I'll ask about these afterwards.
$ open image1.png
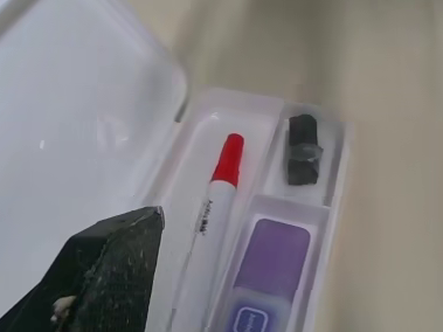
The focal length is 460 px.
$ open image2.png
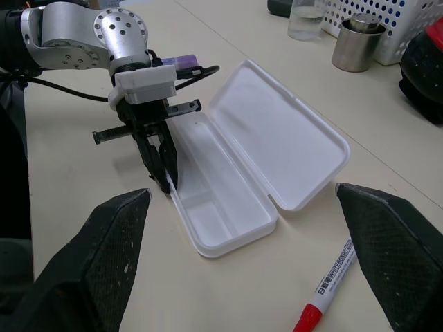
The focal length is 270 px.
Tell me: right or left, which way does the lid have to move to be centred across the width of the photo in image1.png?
Right.
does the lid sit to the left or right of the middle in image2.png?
Right.
